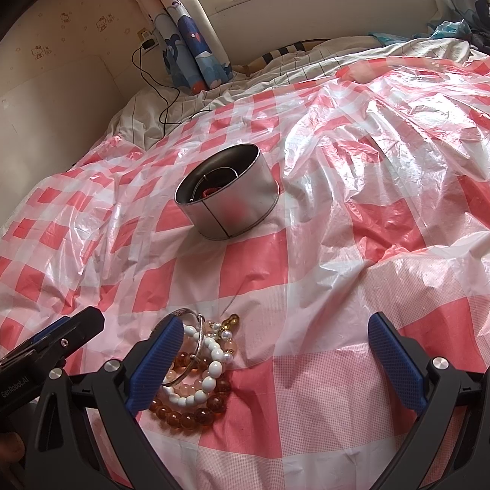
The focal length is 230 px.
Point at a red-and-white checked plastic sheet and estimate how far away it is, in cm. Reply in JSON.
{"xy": [426, 204], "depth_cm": 15.2}
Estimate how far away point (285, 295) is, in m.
0.149
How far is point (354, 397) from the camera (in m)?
0.090
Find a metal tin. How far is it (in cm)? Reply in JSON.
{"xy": [240, 198], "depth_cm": 19.4}
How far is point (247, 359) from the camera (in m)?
0.128
